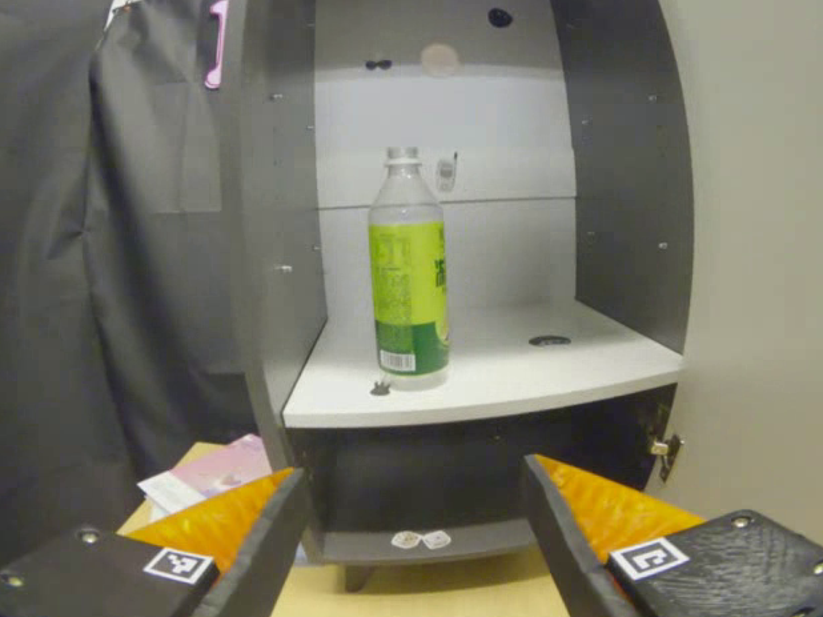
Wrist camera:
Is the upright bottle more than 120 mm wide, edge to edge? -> no
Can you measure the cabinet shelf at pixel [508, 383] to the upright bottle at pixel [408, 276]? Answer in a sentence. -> The upright bottle lies at a distance from the cabinet shelf of about 143 mm.
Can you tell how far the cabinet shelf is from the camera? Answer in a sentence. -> The range from the camera to the cabinet shelf is 351 mm.
